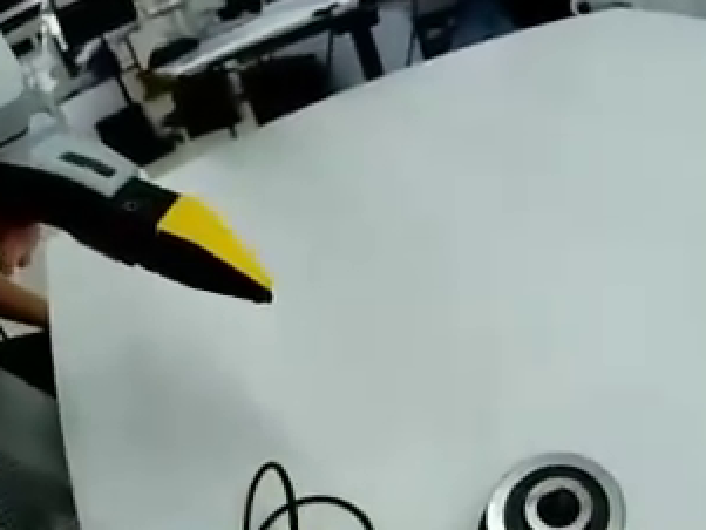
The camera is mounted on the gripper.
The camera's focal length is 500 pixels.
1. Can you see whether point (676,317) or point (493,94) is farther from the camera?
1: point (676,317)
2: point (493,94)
2
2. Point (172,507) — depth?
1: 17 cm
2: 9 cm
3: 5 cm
1
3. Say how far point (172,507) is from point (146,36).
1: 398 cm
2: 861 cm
1
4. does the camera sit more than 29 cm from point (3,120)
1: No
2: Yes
1
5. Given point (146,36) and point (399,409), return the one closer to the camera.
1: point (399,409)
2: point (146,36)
1
